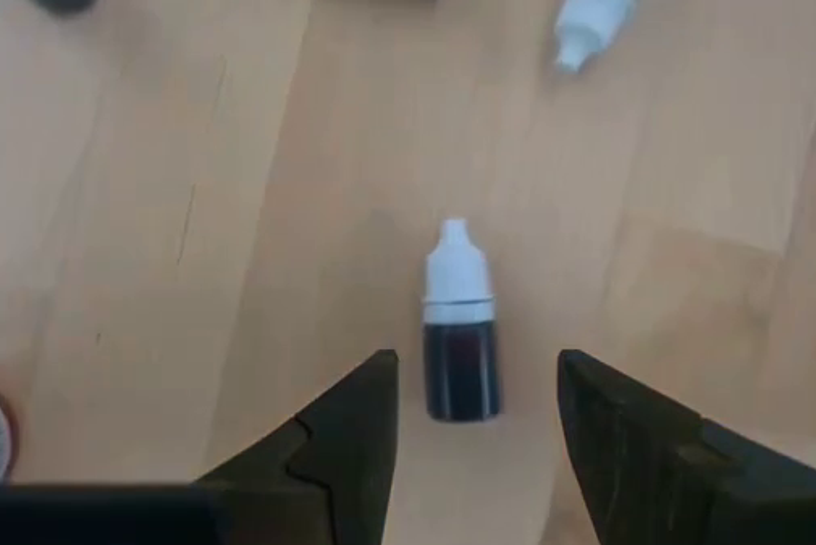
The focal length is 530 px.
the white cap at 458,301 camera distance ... 12.3 cm
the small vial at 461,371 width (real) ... 1.6 cm
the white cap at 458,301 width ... 1.4 cm
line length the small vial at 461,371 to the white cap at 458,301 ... 1.6 cm
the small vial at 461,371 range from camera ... 12.3 cm
